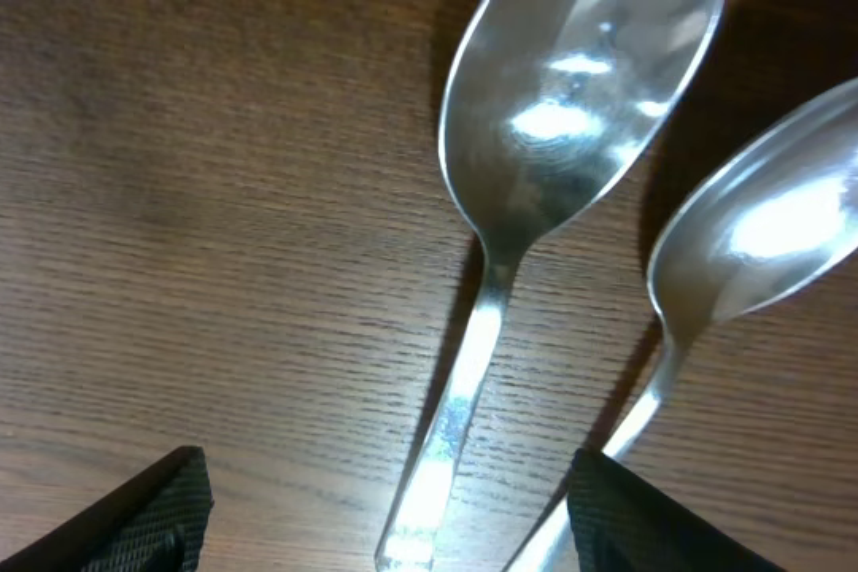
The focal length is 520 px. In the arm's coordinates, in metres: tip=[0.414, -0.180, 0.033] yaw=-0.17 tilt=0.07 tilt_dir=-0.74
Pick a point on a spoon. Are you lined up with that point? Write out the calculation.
Spoon: at (795, 200)
Going straight down, the gripper lands at: (373, 349)
Error right in the picture ≈ 0.081 m
Error up in the picture ≈ 0.044 m
Picture right, in the arm's axes = (cos(yaw), sin(yaw)) = (cos(-0.17), sin(-0.17)) = (0.986, -0.169)
Picture up, in the arm's axes = (-sin(yaw), cos(yaw)) = (0.169, 0.986)
Move = error right × picture right + error up × picture up = 0.081 × (0.986, -0.169) + 0.044 × (0.169, 0.986) = (0.087, 0.030) m
New position = tip + move = (0.414, -0.180) + (0.087, 0.030) = (0.501, -0.150) m
Length of the move = √(0.087² + 0.030²) = 0.092 m
Lined up (within 0.02 m)? 0.092 ≥ 0.02, so no
